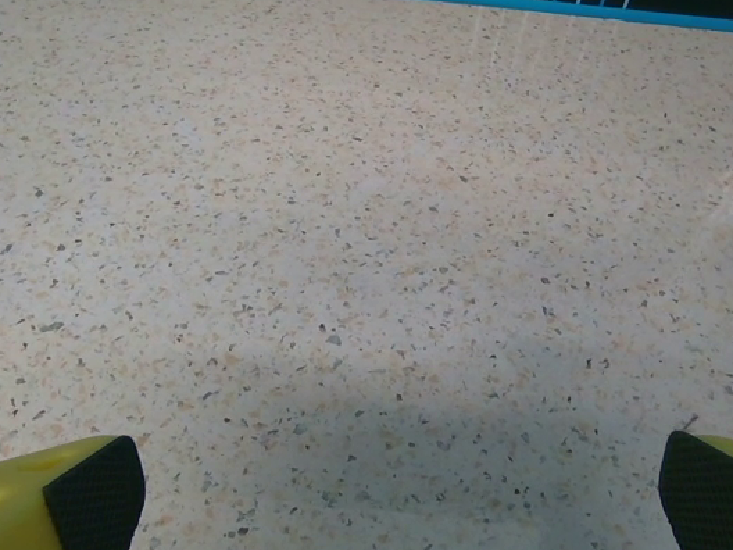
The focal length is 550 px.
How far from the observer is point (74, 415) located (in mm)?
180

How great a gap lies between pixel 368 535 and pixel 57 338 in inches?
5.05

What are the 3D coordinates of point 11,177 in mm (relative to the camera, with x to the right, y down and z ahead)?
(-157, -44, 247)

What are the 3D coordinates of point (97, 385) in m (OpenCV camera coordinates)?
(-0.090, 0.037, 0.188)

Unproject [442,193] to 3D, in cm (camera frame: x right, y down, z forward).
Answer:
(3.5, -3.8, 25.1)

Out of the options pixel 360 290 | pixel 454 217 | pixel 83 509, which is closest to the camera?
pixel 83 509

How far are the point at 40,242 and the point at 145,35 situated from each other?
6.46 inches

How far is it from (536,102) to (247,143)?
0.530 feet

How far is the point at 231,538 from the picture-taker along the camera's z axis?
160 mm

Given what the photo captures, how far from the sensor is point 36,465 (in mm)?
82

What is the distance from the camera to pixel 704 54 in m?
0.35

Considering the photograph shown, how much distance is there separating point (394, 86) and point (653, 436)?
21.9 centimetres

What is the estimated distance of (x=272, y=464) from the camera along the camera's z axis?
0.568 feet

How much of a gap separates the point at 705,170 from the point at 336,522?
25.0 centimetres

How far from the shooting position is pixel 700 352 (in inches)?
8.05

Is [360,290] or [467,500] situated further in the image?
[360,290]

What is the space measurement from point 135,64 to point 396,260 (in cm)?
19.7

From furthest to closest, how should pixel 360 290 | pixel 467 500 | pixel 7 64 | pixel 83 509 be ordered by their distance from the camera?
pixel 7 64 → pixel 360 290 → pixel 467 500 → pixel 83 509

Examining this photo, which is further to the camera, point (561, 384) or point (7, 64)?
point (7, 64)

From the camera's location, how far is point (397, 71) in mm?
313

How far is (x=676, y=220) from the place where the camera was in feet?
0.81

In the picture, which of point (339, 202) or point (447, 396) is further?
point (339, 202)

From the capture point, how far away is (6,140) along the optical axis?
0.857 ft
